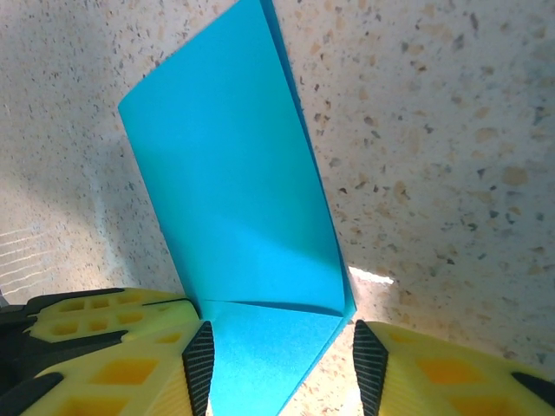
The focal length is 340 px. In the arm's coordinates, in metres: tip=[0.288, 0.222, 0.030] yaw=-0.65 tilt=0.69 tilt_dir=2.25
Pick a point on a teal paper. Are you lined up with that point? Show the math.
Teal paper: at (214, 121)
Where the gripper would land if it went straight down: (327, 301)
Offset right in the picture ≈ -0.049 m
Offset up in the picture ≈ 0.056 m
Picture right, in the arm's axes = (cos(yaw), sin(yaw)) = (cos(-0.65), sin(-0.65)) = (0.796, -0.605)
Picture up, in the arm's axes = (-sin(yaw), cos(yaw)) = (0.605, 0.796)
Move = offset right * picture right + offset up * picture up = -0.049 * (0.796, -0.605) + 0.056 * (0.605, 0.796) = (-0.005, 0.074) m
Target = tip + move = (0.288, 0.222) + (-0.005, 0.074) = (0.283, 0.296) m
Length of the move = sqrt((-0.005)^2 + 0.074^2) = 0.074 m
Lined up (within 0.02 m)? 0.074 >= 0.02, so no
